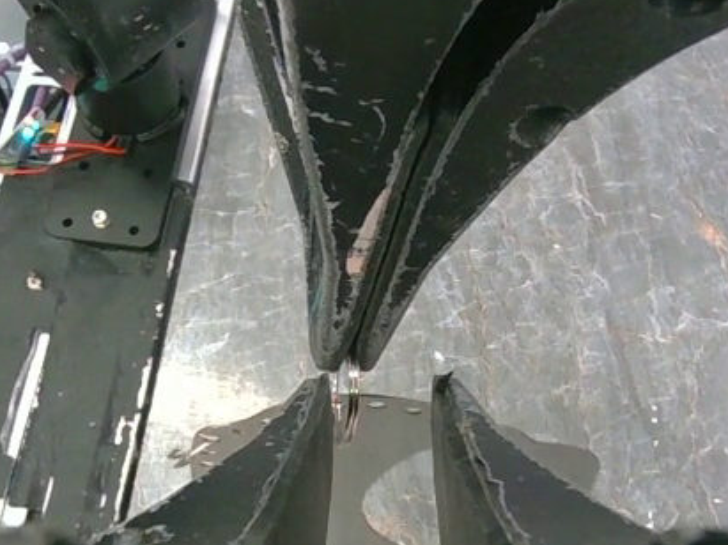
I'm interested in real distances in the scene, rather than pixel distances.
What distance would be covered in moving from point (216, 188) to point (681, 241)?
0.979 ft

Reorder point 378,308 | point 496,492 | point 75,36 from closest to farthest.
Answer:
point 496,492, point 378,308, point 75,36

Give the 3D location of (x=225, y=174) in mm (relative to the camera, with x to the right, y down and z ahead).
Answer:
(-87, -62, 494)

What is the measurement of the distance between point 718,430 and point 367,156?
40.5 cm

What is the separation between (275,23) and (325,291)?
47mm

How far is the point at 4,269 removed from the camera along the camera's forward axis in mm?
457

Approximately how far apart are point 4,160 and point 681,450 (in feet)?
1.434

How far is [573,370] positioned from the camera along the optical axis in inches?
17.70

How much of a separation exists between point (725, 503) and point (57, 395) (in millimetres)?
382

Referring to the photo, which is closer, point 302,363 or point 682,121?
point 302,363

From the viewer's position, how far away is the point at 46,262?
460 millimetres

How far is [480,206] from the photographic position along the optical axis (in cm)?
12.0

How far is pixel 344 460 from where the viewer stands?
42.3cm

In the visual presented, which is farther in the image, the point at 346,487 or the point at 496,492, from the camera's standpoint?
the point at 346,487

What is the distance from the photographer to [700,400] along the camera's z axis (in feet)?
1.460

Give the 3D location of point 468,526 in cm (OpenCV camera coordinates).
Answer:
(1.2, 3.0, 8.8)

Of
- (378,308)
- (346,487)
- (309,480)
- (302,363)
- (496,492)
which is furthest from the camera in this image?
(302,363)

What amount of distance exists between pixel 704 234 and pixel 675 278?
0.040 metres

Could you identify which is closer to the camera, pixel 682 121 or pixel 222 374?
pixel 222 374

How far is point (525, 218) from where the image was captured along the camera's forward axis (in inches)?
19.24

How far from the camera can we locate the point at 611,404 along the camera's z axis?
44.2 cm

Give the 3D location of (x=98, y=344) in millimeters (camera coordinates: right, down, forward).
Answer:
(-152, 42, 443)

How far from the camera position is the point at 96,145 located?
47.8 cm
